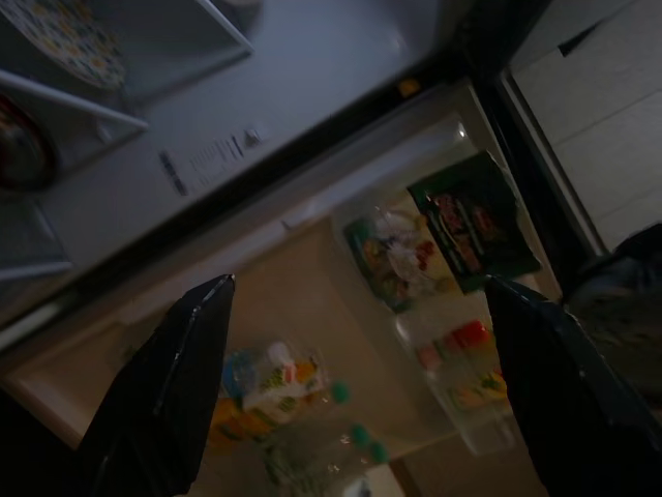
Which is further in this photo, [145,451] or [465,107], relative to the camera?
[465,107]

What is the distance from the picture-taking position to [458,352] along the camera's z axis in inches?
20.74

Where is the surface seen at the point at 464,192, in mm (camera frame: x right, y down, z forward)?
(149, -56, 464)

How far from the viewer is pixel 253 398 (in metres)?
0.537

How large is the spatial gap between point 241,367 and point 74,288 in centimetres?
27.0

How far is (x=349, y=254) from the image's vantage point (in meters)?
0.499

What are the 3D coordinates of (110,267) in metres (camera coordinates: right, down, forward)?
(-0.306, 0.035, 0.587)

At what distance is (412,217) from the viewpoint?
0.481 metres

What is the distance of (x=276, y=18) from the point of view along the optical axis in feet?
1.713

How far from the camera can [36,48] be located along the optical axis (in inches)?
15.99

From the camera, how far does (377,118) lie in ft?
1.741

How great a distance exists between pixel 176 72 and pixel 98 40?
0.094 m

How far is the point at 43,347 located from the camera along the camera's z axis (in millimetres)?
610

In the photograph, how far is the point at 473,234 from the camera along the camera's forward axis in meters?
0.474

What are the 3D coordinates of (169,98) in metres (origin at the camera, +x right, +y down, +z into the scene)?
(-0.210, -0.188, 0.553)

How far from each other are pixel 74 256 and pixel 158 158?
0.608 ft

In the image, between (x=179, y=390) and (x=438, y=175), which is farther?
(x=438, y=175)

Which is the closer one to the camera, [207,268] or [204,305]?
[204,305]

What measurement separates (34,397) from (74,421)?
2.64 inches

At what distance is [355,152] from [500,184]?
7.10 inches

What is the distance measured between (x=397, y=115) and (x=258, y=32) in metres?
0.202
